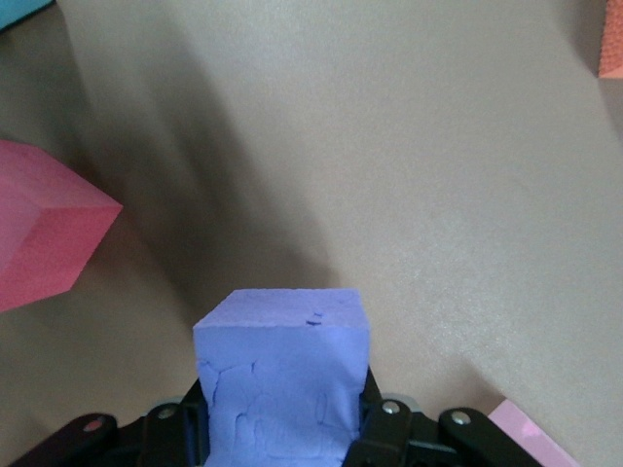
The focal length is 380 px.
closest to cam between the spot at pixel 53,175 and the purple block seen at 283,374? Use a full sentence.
Depth-wise, of the spot at pixel 53,175 and the purple block seen at 283,374, the nearer is the purple block seen at 283,374.
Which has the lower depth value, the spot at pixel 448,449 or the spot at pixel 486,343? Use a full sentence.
When the spot at pixel 448,449 and the spot at pixel 486,343 are compared by distance to the camera, the closer is the spot at pixel 448,449.
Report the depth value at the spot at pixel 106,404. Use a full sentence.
The spot at pixel 106,404 appears at a camera distance of 21.7 cm.
